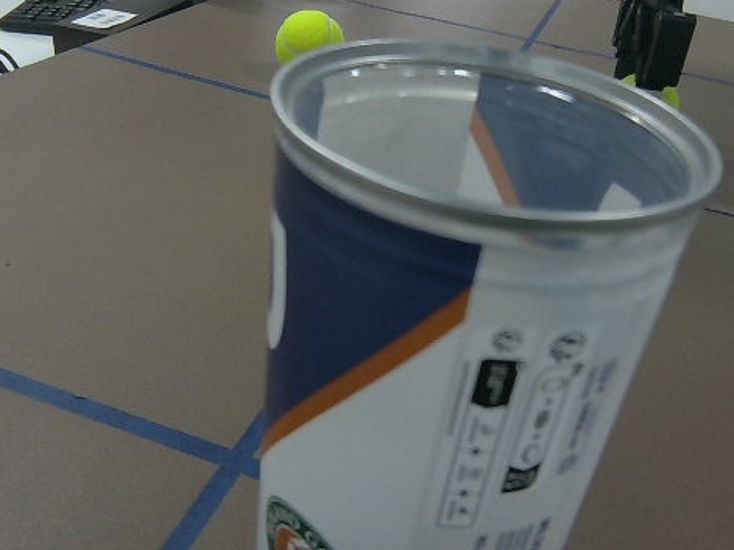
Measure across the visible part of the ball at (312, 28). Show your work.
Physical size ≈ 6.5 cm
Edge pixels: (274, 43), (336, 20)
Size in pixels = √((336 − 274)² + (43 − 20)²) = 66 px
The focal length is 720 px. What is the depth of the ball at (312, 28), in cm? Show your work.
Distance from the camera = focal length × physical size ÷ size in pixels = 720 × 6.5 ÷ 66 = 70.9 cm
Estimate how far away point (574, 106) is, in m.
0.15
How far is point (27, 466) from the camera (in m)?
0.30
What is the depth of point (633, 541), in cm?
31.2
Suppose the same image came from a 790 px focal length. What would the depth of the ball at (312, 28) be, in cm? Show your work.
Distance from the camera = focal length × physical size ÷ size in pixels = 790 × 6.5 ÷ 66 = 77.8 cm
